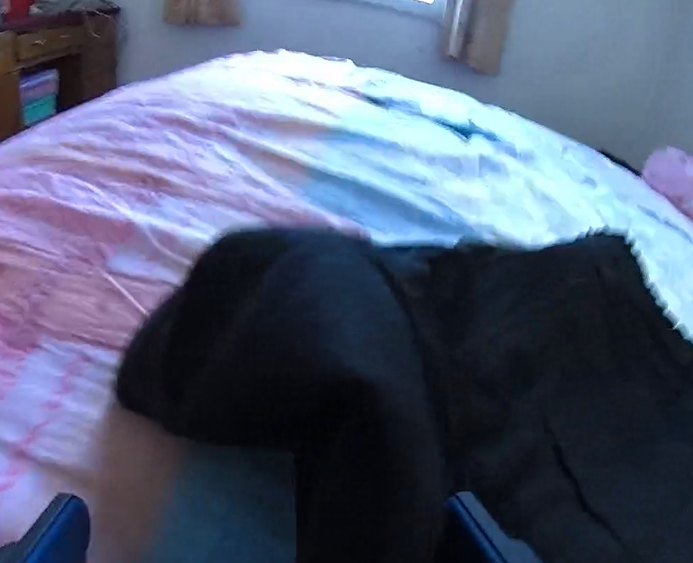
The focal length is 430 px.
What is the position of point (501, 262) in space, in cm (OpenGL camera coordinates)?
(7.4, 1.1, -19.5)

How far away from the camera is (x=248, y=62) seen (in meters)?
0.868

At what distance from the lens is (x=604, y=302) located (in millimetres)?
199

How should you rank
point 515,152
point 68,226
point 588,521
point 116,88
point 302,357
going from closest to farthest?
point 302,357 → point 588,521 → point 68,226 → point 515,152 → point 116,88

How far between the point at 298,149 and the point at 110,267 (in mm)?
198

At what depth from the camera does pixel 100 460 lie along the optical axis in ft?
0.346

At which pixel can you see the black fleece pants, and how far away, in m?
(519, 387), 0.146 m

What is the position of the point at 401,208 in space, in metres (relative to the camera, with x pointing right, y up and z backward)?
(0.041, 0.053, -0.310)

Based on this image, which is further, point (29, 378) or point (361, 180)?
point (361, 180)

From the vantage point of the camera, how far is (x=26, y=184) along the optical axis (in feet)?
0.662

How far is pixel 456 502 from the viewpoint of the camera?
3.83 inches

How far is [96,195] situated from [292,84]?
420 mm

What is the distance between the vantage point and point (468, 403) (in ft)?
0.430

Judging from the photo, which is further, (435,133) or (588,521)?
(435,133)

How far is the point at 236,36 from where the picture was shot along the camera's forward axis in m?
1.869

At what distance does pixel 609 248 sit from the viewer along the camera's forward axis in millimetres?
235

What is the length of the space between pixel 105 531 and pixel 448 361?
12.0cm

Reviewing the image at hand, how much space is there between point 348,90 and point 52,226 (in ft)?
2.015
